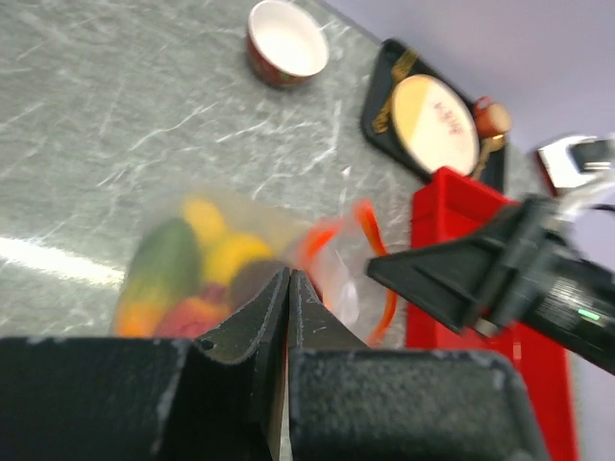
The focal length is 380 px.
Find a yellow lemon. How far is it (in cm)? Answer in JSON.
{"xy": [206, 220], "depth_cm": 43.9}
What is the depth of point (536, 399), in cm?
59.1
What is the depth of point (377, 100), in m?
0.64
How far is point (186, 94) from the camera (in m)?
0.47
